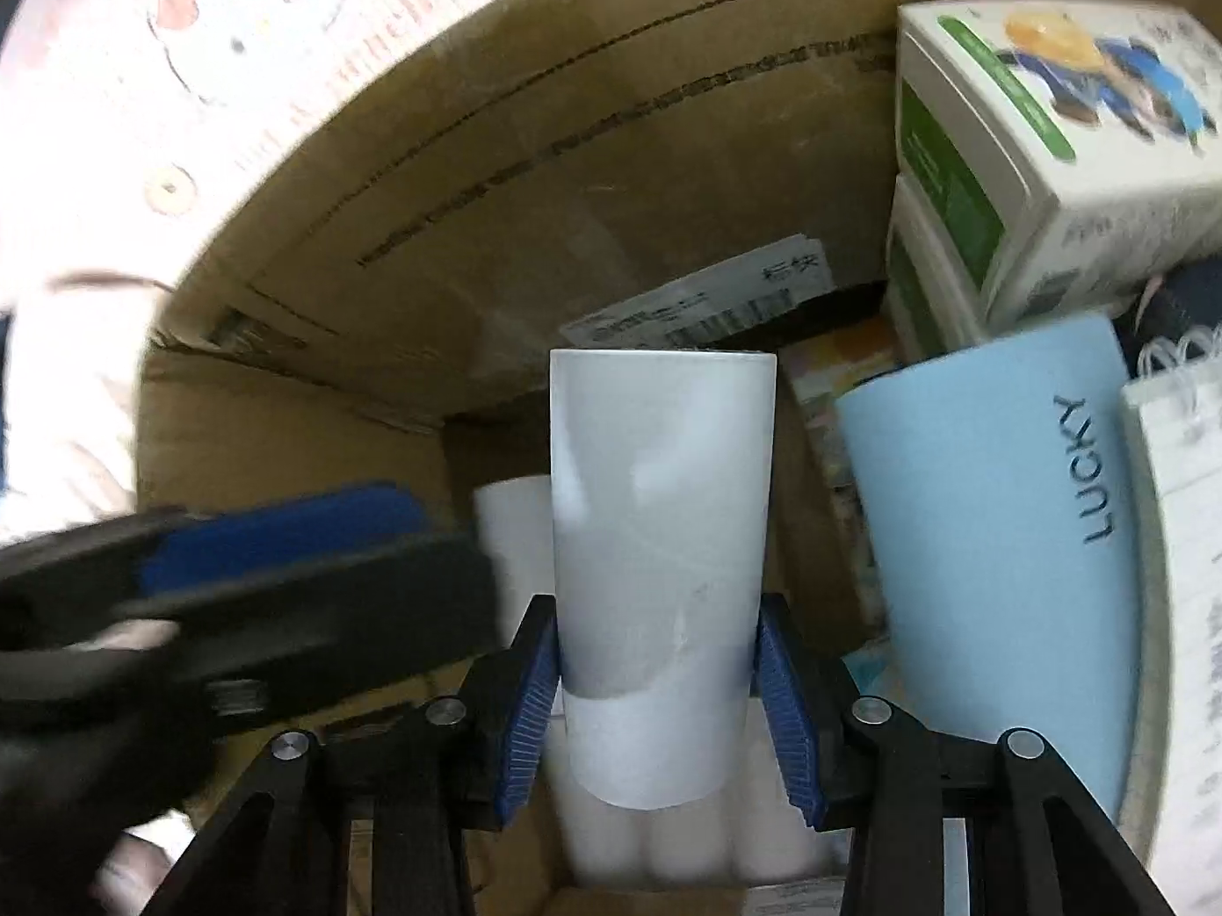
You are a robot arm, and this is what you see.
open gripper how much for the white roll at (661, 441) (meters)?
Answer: ~0.039 meters
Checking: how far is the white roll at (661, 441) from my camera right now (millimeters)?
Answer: ~91 millimeters
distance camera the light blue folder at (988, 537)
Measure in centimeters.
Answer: ~8.6 centimeters
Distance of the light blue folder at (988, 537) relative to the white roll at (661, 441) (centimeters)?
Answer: ~6.4 centimeters
